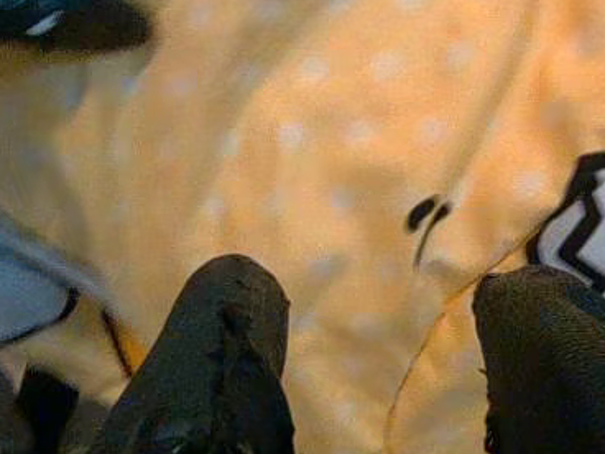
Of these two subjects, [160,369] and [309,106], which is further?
[309,106]

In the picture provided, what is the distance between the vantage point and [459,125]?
0.230 meters

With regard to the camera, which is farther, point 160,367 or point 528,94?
point 528,94

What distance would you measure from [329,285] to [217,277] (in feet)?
0.557

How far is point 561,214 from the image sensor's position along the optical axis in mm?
221

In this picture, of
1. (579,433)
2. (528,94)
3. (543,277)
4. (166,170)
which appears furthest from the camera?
(166,170)

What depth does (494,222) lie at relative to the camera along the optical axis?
228 millimetres

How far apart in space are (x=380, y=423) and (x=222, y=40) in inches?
6.86

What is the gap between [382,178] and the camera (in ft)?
0.787

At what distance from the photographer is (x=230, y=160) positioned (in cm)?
26.4

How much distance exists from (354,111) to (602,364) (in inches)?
7.09

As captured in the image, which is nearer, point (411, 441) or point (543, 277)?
point (543, 277)

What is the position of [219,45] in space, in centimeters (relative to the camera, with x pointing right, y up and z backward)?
(-3.2, 7.0, -26.2)

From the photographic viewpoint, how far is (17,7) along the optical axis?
22.3 cm

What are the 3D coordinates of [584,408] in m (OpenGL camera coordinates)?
(0.028, -0.018, -0.066)

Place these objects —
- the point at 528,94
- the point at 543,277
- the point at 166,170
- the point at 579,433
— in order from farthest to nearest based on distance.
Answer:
the point at 166,170
the point at 528,94
the point at 543,277
the point at 579,433

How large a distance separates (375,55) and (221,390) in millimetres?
189

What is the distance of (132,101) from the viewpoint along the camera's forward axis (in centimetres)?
27.9

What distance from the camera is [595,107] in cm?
21.9

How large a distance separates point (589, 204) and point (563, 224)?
1.1cm

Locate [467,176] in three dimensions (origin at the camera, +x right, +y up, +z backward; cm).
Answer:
(5.7, 1.7, -23.0)

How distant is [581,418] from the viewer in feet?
0.216

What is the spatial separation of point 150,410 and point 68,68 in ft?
0.800
